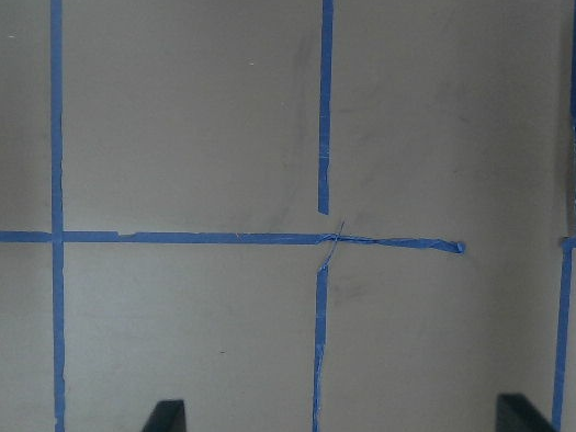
How far is the point at x=418, y=40 from where the picture was taken in mm? Just the number.
472
Need depth of the point at x=170, y=285 from the camera. (in mm) Just the number.
482
How far is the point at x=138, y=299 from where the picture was taken in mm? Just the number.
482
Determine whether the point at x=15, y=183 is located at a distance greater than 300 millimetres from the camera. Reply YES or NO.
YES
Please compute the straight-line distance between the point at x=361, y=424 and the point at x=418, y=40. (in mm) Just the number.
374
What's the z-distance of the point at x=168, y=184 from the camera in mm? Just the number.
474
What is the distance between the point at x=168, y=184 and the point at x=138, y=299, measured point to point in mm? Just the number.
112
How far off is the point at x=181, y=178 from whoever took this picture in mm? Just the number.
474
